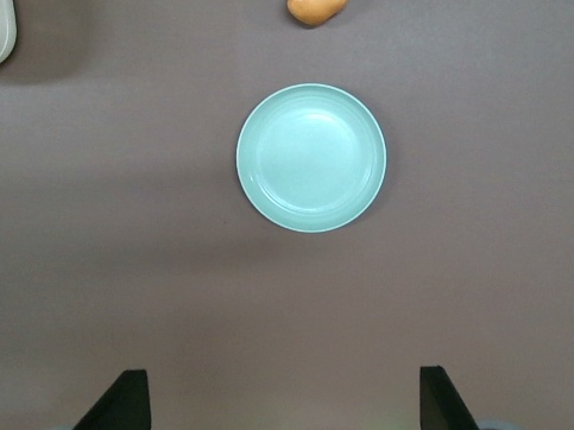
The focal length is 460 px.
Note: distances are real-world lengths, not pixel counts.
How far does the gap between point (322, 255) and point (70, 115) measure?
0.40 meters

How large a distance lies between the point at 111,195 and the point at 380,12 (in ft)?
1.46

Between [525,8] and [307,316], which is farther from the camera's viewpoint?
[307,316]

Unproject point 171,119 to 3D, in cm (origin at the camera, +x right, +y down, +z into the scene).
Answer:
(-15.6, -13.0, 63.1)

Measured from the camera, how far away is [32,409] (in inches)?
30.18

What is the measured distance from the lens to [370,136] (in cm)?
60.3

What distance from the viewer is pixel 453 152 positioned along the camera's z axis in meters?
0.61

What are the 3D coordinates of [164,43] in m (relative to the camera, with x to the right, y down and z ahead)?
(-0.160, -0.226, 0.606)

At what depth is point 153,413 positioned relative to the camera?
0.75 metres

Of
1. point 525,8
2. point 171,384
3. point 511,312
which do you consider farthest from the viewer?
point 171,384

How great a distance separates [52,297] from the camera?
0.71 meters

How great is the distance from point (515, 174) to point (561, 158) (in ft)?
0.22

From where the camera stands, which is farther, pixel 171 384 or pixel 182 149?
pixel 171 384

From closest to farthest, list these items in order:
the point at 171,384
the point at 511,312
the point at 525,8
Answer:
the point at 525,8 < the point at 511,312 < the point at 171,384

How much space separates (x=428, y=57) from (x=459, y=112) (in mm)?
84

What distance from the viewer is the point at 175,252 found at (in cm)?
67.9

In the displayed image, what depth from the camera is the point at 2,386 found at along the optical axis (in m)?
0.76

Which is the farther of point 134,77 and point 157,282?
point 157,282

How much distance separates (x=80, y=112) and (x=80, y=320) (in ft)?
1.02

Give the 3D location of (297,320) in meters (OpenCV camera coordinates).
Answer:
(0.017, 0.158, 0.692)

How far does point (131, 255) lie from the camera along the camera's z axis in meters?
0.69

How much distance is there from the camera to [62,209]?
0.68 meters

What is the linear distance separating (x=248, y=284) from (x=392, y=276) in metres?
0.21
